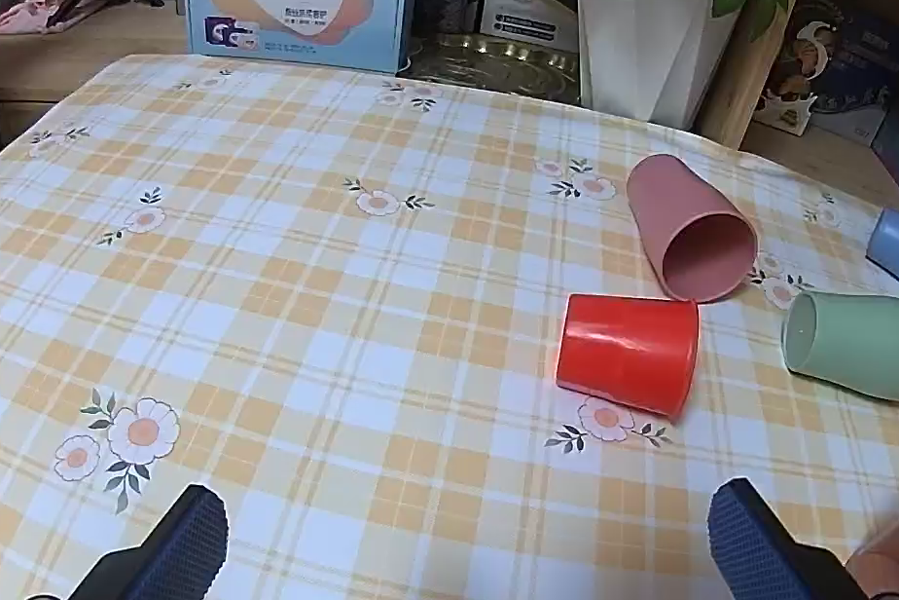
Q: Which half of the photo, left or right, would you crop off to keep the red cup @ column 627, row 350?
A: Left.
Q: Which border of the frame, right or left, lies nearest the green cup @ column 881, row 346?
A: Right.
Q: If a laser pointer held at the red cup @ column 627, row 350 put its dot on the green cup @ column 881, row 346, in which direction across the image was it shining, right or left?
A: Right.
